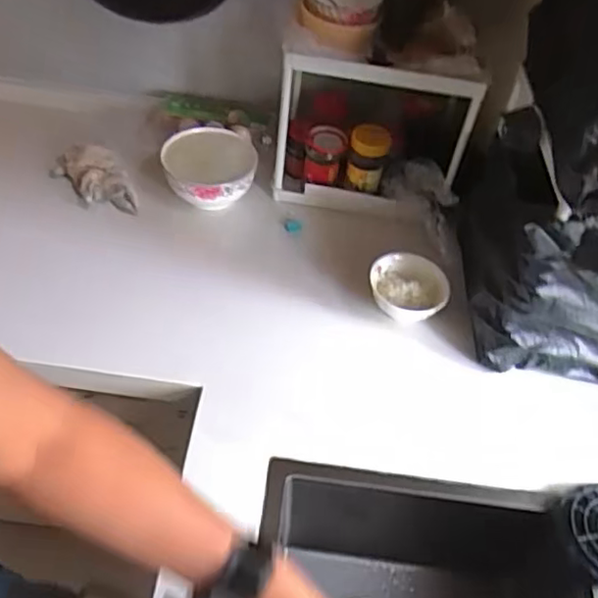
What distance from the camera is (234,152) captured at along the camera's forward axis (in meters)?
1.052

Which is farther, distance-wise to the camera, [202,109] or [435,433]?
[202,109]

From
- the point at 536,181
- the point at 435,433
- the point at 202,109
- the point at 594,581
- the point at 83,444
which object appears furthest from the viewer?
the point at 202,109

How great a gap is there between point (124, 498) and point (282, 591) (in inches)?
5.30

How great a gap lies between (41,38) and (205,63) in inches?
12.32

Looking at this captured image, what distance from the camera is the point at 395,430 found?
3.202ft

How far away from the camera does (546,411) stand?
3.172ft

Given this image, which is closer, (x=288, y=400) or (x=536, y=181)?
(x=536, y=181)

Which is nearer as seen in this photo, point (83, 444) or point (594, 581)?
point (83, 444)

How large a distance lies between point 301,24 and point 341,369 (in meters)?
0.524

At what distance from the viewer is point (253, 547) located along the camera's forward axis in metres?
0.461

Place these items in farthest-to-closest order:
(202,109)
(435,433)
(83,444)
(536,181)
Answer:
(202,109) > (435,433) > (536,181) > (83,444)

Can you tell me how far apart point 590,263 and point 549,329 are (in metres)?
0.136

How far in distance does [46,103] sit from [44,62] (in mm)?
76

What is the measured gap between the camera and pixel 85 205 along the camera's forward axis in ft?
3.382

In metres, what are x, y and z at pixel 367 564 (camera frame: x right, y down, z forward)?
(0.098, 0.381, 0.888)

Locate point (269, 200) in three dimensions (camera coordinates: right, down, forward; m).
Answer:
(-0.051, -0.168, 1.053)

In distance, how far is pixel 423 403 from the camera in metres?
0.959

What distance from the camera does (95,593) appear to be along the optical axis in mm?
757

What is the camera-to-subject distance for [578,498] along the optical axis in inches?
29.43

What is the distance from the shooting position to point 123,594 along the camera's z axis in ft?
2.610

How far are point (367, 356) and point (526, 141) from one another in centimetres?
38.8

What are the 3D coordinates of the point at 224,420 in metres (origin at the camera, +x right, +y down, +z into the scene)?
(-0.124, 0.200, 1.021)
